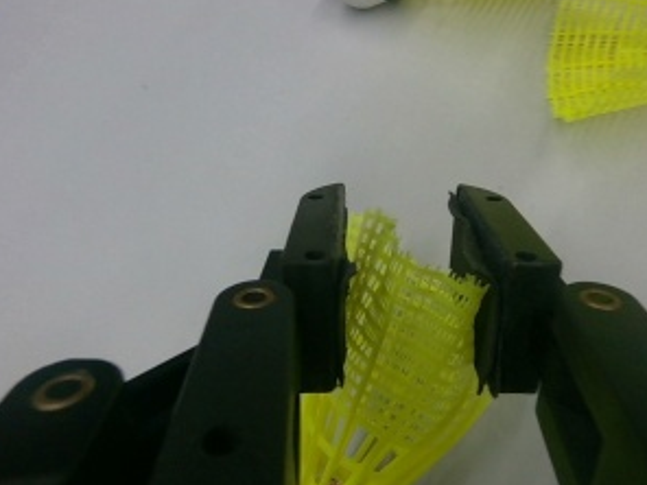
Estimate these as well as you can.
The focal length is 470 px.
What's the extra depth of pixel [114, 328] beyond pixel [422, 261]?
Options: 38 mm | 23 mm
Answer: 23 mm
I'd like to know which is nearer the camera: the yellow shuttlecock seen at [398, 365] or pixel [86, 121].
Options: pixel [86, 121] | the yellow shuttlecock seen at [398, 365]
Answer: the yellow shuttlecock seen at [398, 365]
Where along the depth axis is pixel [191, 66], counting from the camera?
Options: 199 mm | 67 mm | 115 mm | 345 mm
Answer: 199 mm
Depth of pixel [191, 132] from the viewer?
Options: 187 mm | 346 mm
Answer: 187 mm
